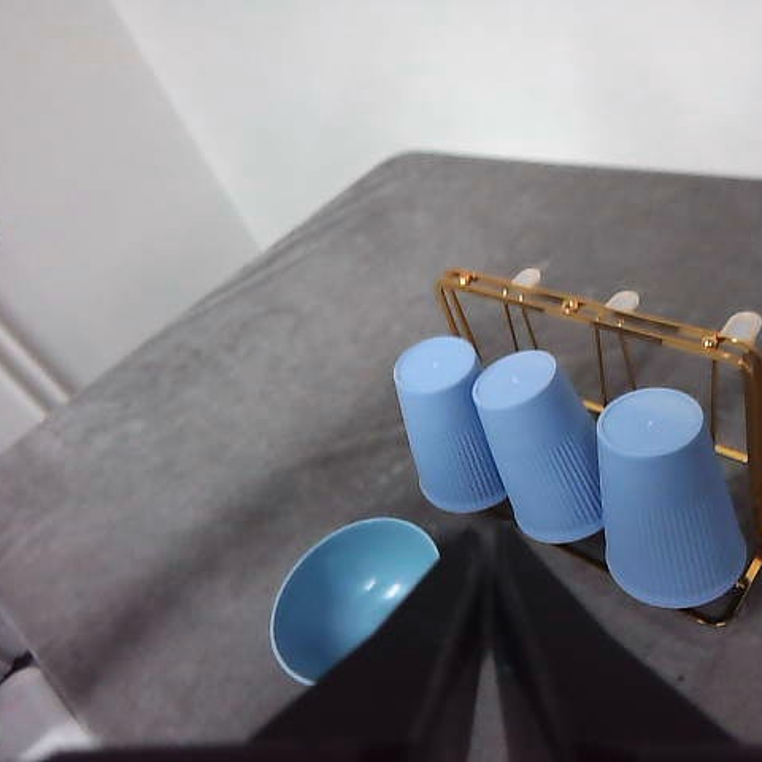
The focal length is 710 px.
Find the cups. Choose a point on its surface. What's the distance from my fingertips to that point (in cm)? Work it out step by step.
Where the fingertips would meet: pixel (489, 550), depth ≈ 12.3 cm
Cups: pixel (665, 494), depth ≈ 36.8 cm
Ahead = object depth - fingertip depth = 36.8 - 12.3 = 24.5 cm
Right of the fingertips ≈ 9.2 cm
Down from the fingertips ≈ 3.0 cm
Straight-line distance = sqrt(ahead^2 + right^2 + down^2) = sqrt(24.5^2 + 9.2^2 + 3.0^2) = 26.3 cm
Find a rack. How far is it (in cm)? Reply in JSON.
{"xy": [599, 310], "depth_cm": 41.8}
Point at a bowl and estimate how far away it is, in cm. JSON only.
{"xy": [353, 596], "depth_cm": 51.5}
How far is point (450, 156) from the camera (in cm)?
104.5
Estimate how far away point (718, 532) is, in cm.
38.7
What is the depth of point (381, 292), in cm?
83.3
